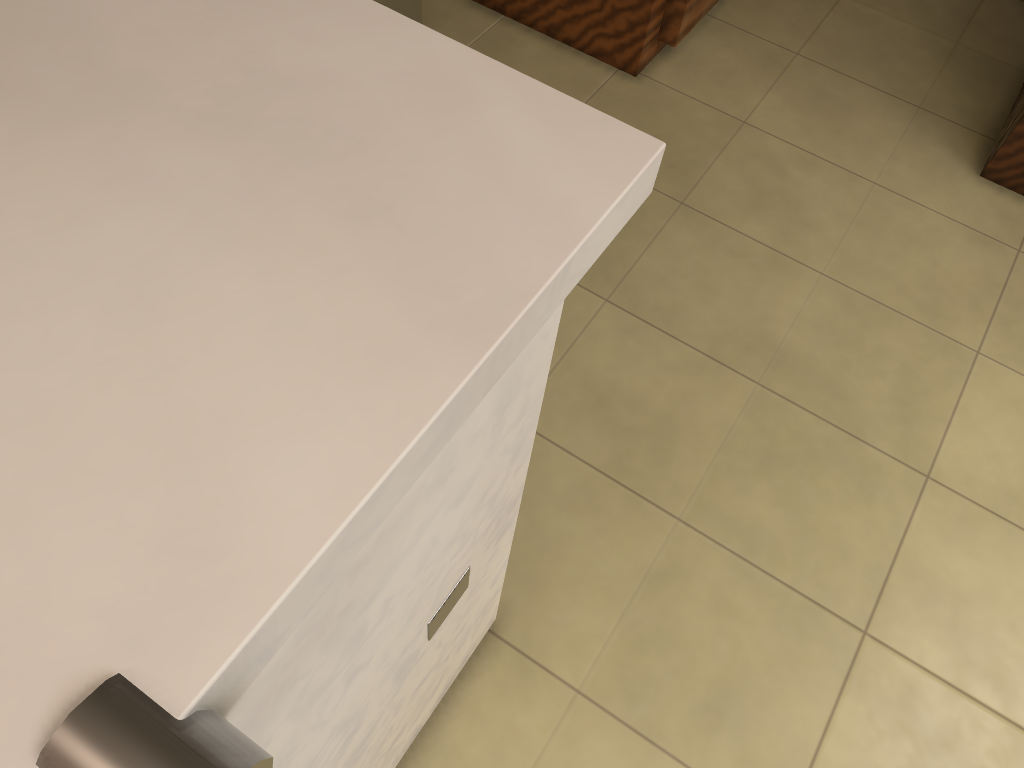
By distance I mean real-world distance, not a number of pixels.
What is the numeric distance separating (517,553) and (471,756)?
30.5 centimetres

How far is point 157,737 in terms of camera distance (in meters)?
0.281

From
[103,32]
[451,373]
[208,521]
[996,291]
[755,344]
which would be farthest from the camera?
[996,291]

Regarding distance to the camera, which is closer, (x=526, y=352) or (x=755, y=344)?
(x=526, y=352)

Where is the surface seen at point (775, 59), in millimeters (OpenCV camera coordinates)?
(664, -818, 2053)

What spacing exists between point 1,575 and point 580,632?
3.353 ft

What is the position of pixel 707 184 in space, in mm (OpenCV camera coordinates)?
(429, -438, 1789)

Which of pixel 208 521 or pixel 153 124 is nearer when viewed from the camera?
pixel 208 521

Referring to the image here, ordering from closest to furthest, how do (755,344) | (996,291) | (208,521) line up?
(208,521)
(755,344)
(996,291)

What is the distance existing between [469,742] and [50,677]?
945mm

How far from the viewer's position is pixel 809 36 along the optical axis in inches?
83.39

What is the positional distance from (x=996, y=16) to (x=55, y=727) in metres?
2.705

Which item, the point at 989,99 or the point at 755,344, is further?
the point at 989,99

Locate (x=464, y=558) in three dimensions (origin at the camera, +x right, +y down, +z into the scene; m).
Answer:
(-0.044, 0.163, 0.763)

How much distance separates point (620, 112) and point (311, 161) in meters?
1.582

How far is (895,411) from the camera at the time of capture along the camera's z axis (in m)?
1.505

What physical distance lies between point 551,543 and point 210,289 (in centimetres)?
99.2

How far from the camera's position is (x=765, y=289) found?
5.378 feet

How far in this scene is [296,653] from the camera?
46.7 cm

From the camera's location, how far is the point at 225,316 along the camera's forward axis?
0.383 metres

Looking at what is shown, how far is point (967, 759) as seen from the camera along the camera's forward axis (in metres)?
1.185

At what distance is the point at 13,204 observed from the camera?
410mm

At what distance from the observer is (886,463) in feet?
4.735
